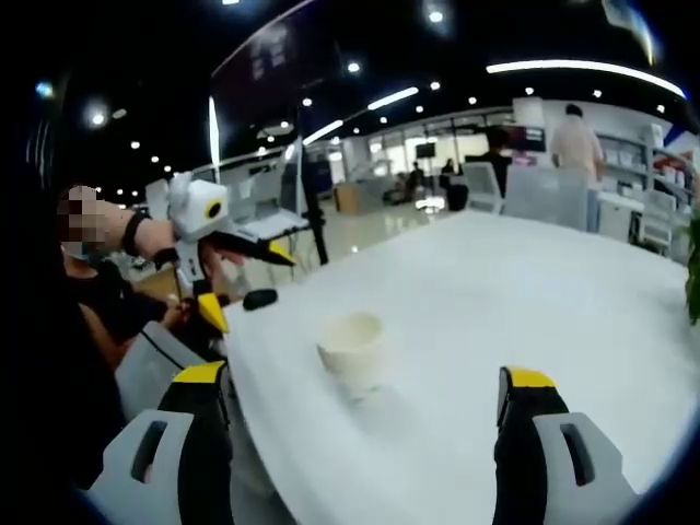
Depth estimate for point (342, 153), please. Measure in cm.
roughly 552.5 centimeters
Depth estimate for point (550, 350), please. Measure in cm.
roughly 25.4 centimeters
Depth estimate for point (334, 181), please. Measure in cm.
roughly 575.4 centimeters
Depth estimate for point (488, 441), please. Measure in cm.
roughly 17.2 centimeters
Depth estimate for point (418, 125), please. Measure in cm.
roughly 503.5 centimeters
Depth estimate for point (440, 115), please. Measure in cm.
roughly 470.2 centimeters
